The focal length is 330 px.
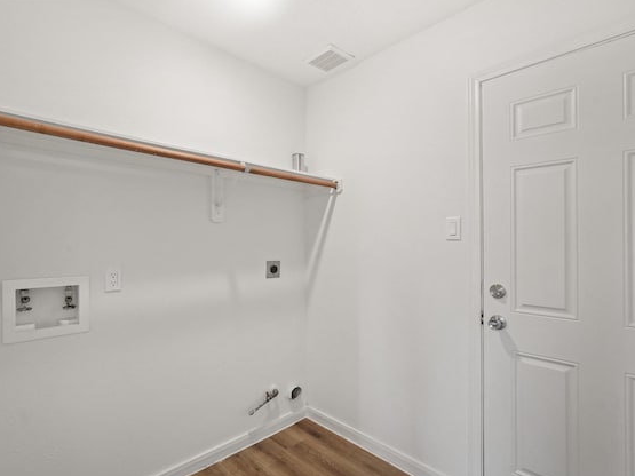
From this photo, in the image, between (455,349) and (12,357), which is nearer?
(12,357)

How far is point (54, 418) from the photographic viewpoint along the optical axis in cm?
136

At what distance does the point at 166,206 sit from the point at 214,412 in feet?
3.97

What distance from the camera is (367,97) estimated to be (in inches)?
82.1

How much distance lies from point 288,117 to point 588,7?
1.61 metres

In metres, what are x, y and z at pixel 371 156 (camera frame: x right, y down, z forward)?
(0.32, -0.50, 2.06)

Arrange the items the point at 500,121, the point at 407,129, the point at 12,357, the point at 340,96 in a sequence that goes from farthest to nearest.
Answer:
the point at 340,96 > the point at 407,129 > the point at 500,121 > the point at 12,357

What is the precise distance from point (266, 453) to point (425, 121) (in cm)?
213

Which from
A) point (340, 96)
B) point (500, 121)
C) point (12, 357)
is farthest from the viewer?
point (340, 96)

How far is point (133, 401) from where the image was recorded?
1589mm

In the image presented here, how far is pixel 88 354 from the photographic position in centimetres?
145

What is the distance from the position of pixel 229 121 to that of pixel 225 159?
455 millimetres

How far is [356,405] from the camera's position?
2.14 metres

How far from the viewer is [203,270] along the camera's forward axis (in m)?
1.86

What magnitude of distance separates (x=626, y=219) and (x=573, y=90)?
21.3 inches

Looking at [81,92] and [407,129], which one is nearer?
[81,92]

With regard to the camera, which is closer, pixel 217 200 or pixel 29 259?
pixel 29 259

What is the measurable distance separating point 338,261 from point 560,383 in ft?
4.15

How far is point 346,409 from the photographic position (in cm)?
220

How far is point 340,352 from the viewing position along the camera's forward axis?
2.23 metres

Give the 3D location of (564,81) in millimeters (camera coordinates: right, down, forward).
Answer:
(996, -633, 1413)

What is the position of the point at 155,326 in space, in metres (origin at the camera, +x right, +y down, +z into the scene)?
(-0.84, 0.45, 1.66)

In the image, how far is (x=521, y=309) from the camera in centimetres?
152
